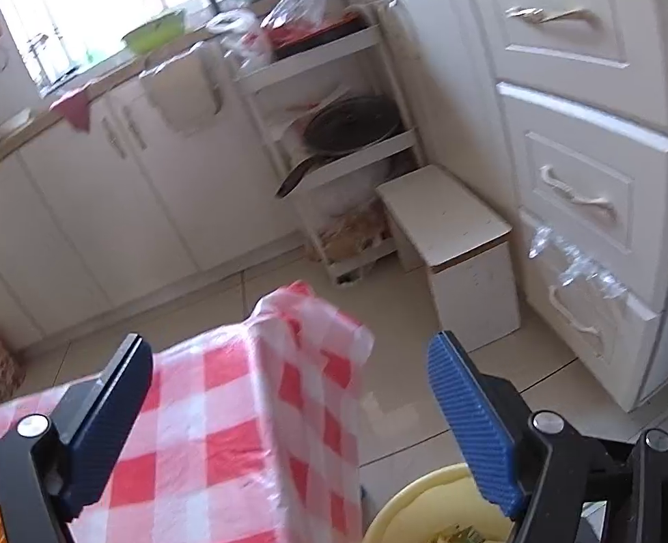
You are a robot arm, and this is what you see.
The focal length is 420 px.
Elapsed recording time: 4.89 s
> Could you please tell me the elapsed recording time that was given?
The elapsed recording time given is 4.89 seconds.
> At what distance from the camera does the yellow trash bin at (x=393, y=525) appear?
0.402 meters
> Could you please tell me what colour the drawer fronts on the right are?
The drawer fronts on the right are white.
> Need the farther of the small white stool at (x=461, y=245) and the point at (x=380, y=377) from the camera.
The point at (x=380, y=377)
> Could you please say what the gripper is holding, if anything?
Nothing, its jaws are empty
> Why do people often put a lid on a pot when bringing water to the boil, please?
A lid traps heat and steam, so the water boils sooner.
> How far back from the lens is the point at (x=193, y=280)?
1.362 meters
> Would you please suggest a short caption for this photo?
Gripper in a home kitchen
